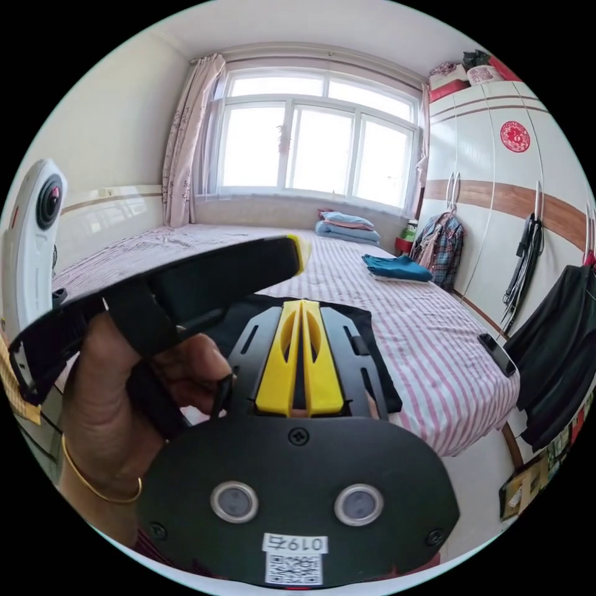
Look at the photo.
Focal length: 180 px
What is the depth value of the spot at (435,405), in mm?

338 mm

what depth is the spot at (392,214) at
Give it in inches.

101.5 in

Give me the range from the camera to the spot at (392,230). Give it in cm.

272.3 cm

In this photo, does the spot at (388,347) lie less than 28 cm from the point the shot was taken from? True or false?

False

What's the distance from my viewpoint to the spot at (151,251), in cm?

121.5 cm

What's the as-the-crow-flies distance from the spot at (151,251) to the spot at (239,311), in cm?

141.1 cm

